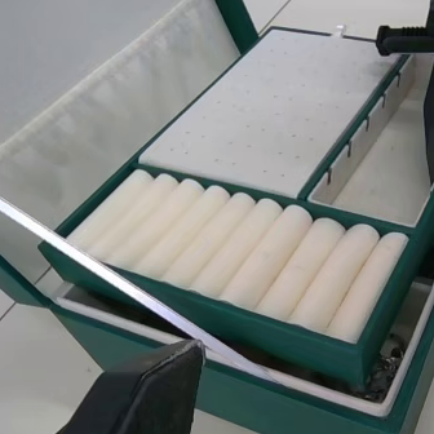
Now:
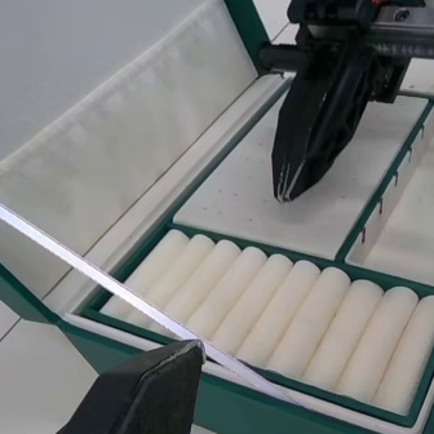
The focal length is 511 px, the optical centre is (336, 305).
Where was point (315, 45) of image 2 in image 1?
moved
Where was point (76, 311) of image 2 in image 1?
[68, 296]
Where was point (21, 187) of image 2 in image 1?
[12, 176]
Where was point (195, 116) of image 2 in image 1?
[182, 104]
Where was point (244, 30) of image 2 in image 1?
[231, 18]
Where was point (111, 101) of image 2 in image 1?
[99, 90]
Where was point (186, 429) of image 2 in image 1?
on the gripper
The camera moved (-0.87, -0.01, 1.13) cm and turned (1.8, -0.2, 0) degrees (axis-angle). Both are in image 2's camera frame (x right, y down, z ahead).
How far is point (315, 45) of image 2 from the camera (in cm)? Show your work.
In image 1: it moved, so can't triangulate
Depth ≈ 22.6 cm
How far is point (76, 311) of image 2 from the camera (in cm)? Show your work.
In image 1: (68, 296)
Lens distortion: small
With the camera's turn undone = (68, 296) rotated by (-1.8, 0.2, 0) degrees = (70, 312)
Parallax in x = 70 - 76 = -6 px, too small to triangulate
Depth ≈ 22.5 cm
